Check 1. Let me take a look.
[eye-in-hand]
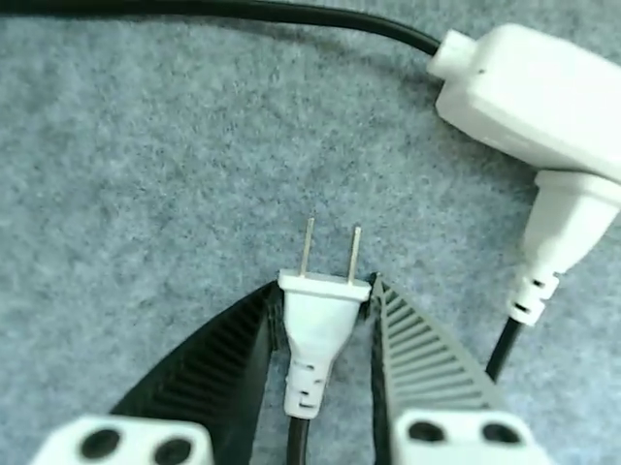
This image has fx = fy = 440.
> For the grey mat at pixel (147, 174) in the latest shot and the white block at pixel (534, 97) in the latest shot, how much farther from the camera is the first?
About 0.033 m
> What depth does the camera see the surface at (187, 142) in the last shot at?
About 0.146 m
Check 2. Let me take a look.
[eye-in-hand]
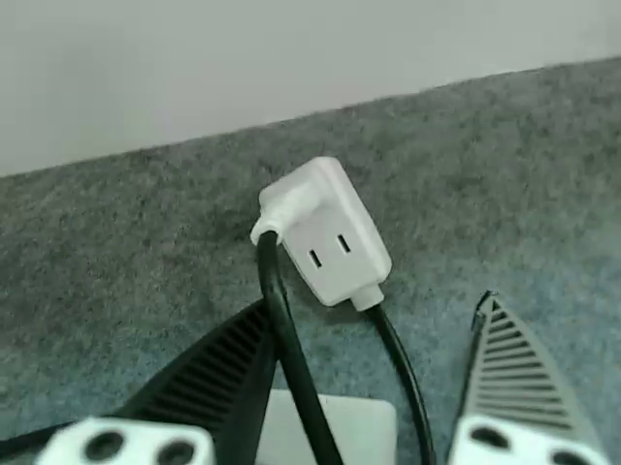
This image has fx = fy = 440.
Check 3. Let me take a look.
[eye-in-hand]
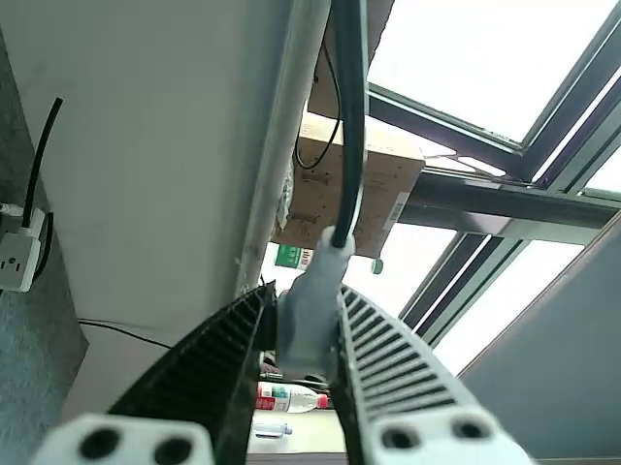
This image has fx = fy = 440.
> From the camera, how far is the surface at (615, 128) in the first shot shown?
About 0.113 m
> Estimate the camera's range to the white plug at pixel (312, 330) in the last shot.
About 0.111 m
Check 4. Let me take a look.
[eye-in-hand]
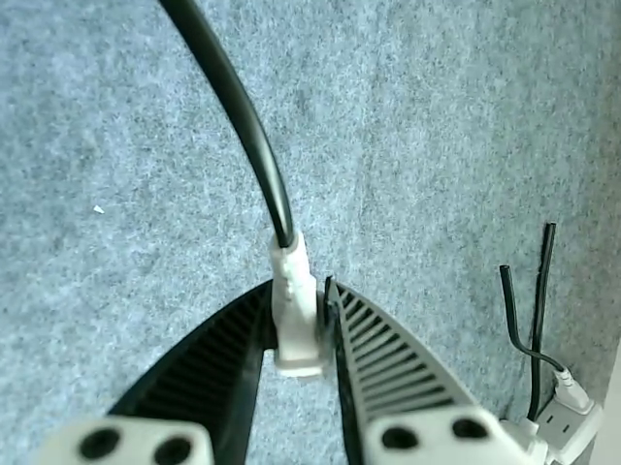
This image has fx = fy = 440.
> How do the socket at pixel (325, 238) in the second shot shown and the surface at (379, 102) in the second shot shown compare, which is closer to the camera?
The socket at pixel (325, 238) in the second shot shown
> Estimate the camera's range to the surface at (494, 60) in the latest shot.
About 0.221 m
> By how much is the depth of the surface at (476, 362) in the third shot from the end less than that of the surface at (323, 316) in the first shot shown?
0.034 m
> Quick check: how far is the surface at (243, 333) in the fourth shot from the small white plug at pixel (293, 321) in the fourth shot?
About 0.014 m
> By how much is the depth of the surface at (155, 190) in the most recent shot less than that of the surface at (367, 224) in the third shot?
0.464 m
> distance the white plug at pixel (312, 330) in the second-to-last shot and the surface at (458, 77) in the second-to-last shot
About 0.684 m
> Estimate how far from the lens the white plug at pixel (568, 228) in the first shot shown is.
About 0.121 m
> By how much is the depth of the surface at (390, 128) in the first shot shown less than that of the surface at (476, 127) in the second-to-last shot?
0.605 m
